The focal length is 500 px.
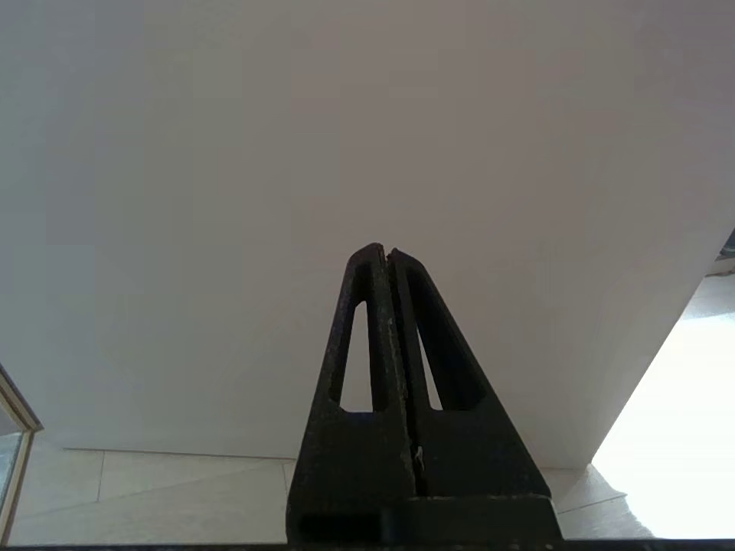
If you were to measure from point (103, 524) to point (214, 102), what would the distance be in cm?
71.8

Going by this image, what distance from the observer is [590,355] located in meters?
0.665

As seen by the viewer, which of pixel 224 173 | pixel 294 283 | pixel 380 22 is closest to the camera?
pixel 380 22

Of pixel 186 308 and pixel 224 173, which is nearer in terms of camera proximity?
pixel 224 173

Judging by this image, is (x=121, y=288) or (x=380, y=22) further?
(x=121, y=288)

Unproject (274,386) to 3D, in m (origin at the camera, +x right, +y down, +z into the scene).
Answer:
(-0.136, 0.162, 0.708)

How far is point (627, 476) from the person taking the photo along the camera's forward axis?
0.879 metres

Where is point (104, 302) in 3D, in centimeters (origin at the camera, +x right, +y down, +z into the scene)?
(-33.0, 3.4, 60.0)

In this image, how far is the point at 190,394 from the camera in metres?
0.721

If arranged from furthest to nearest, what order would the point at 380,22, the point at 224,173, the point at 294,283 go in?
the point at 294,283 → the point at 224,173 → the point at 380,22

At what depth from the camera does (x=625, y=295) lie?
0.599 m

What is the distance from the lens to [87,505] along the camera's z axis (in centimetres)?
79.0

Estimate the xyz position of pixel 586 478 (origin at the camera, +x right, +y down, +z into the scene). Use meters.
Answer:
(0.378, 0.353, 0.867)

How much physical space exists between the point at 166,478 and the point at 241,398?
0.248m

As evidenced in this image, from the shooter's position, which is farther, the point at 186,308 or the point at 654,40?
the point at 186,308

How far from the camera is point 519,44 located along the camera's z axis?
1.365 ft

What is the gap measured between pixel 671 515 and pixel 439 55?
33.11 inches

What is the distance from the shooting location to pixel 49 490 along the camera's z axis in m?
0.800

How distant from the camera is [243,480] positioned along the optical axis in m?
0.821

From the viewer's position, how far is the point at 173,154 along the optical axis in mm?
473

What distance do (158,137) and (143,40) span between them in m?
0.088

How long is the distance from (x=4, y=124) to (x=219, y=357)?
36.5 cm

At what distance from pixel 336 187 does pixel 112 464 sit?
0.674 meters
